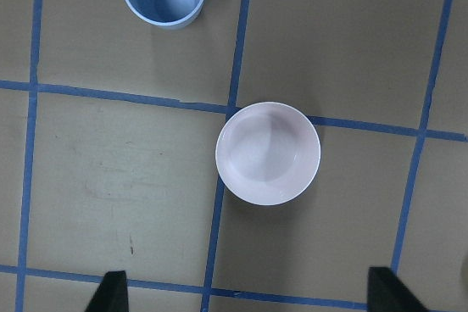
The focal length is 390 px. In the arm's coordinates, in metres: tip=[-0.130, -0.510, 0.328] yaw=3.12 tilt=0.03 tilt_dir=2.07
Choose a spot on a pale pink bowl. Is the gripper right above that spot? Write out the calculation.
Pale pink bowl: at (267, 154)
Spot straight below the gripper: (221, 151)
Gap right in the picture ≈ 0.057 m
Gap up in the picture ≈ -0.009 m
Picture right, in the arm's axes = (cos(yaw), sin(yaw)) = (cos(3.12), sin(3.12)) = (-1.000, 0.022)
Picture up, in the arm's axes = (-sin(yaw), cos(yaw)) = (-0.022, -1.000)
Move = gap right × picture right + gap up × picture up = 0.057 × (-1.000, 0.022) + (-0.009) × (-0.022, -1.000) = (-0.057, 0.010) m
New position = tip + move = (-0.130, -0.510) + (-0.057, 0.010) = (-0.187, -0.500) m
Distance to move = √((-0.057)² + 0.010²) = 0.058 m
Lined up (within 0.02 m)? 0.058 ≥ 0.02, so no
